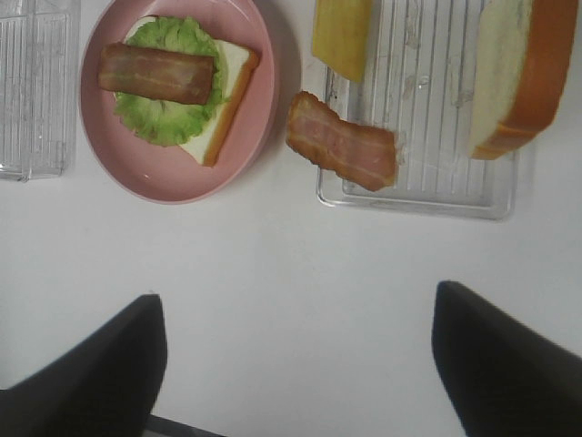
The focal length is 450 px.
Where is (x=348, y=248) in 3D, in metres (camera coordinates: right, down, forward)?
(0.047, 0.038, 0.376)

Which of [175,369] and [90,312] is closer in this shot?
[175,369]

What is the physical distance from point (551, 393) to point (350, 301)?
31.0 cm

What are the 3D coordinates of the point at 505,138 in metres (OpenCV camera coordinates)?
(0.117, -0.035, 0.252)

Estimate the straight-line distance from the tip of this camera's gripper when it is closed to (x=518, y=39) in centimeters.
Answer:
18.7

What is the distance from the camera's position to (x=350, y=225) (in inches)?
14.79

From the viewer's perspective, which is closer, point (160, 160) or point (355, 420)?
point (355, 420)

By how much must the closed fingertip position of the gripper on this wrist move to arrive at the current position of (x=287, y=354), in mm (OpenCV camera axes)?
(-4, 101, 276)

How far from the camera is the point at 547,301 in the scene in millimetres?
325

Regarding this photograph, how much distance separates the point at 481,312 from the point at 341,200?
0.281 m

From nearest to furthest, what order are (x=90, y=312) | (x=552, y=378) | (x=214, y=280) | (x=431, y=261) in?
(x=552, y=378) < (x=431, y=261) < (x=214, y=280) < (x=90, y=312)

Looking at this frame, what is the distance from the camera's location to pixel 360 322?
37.3cm

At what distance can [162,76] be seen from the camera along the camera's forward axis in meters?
0.400

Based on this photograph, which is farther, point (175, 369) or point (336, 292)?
point (175, 369)

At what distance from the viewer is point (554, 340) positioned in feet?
1.065

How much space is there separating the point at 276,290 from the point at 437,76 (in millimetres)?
220

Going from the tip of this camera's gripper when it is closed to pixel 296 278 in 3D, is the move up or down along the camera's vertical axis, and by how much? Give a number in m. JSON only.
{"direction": "down", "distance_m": 0.035}

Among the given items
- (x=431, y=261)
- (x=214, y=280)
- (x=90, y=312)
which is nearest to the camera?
(x=431, y=261)

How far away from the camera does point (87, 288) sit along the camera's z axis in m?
0.475

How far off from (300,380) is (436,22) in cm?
31.1

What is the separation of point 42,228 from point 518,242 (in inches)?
18.29

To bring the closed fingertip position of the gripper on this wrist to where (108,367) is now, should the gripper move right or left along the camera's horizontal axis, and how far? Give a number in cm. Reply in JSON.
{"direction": "left", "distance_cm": 3.5}

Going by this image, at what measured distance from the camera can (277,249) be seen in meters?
0.399

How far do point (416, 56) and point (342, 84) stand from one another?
0.061 m

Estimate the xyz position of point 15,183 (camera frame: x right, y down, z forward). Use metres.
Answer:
(-0.305, -0.020, 0.508)

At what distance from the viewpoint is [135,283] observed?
453 mm

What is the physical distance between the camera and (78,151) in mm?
476
